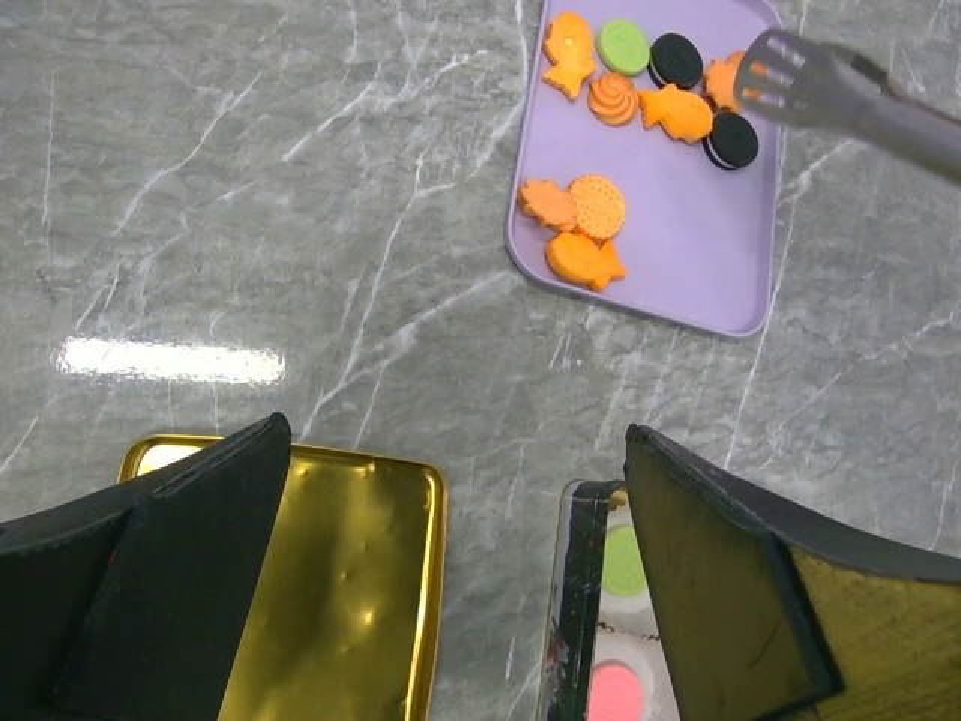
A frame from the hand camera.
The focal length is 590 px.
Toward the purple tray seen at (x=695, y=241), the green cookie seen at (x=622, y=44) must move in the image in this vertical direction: down.
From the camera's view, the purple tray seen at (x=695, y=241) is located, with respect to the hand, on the right.
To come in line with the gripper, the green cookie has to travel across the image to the left.
